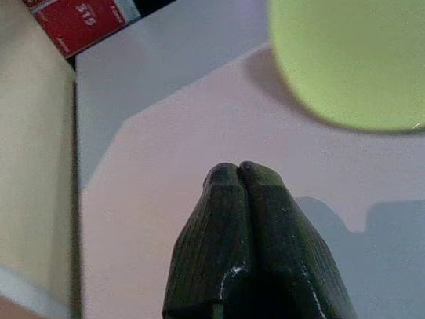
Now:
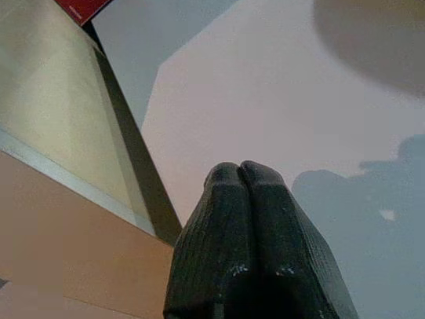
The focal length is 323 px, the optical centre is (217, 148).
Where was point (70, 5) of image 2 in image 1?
[58, 37]
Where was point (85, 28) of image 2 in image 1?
[70, 61]
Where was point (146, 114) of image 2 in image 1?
[96, 169]
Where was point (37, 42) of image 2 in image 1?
out of view
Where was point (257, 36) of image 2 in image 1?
[230, 110]
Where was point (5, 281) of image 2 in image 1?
out of view
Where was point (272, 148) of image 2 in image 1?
hidden
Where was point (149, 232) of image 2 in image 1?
out of view
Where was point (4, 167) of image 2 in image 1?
out of view
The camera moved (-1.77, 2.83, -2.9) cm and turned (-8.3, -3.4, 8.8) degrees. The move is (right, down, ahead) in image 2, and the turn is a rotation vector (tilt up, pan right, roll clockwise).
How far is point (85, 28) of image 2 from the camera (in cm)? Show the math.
In image 1: (70, 61)
Lens distortion: small
Corrected for the turn = (70, 61) rotated by (8.3, 3.4, -8.8) degrees = (71, 35)
Parallax in x = 71 - 85 = -14 px
Pixels from centre = 71 - 217 = -146 px
Depth = (focal length * move right - pixels from centre * move ahead) / parallax = (323 * (-1.77) - (-146) * (-2.9)) / (-14) = (-571.71 - 423.4) / (-14) = -995.11 / (-14) = 71.1 cm
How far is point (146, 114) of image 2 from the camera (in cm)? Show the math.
In image 1: (96, 169)
Lens distortion: small
Corrected for the turn = (96, 169) rotated by (8.3, 3.4, -8.8) degrees = (119, 139)
Parallax in x = 119 - 146 = -27 px
Pixels from centre = 119 - 217 = -98 px
Depth = (focal length * move right - pixels from centre * move ahead) / parallax = (323 * (-1.77) - (-98) * (-2.9)) / (-27) = (-571.71 - 284.2) / (-27) = -855.91 / (-27) = 31.7 cm
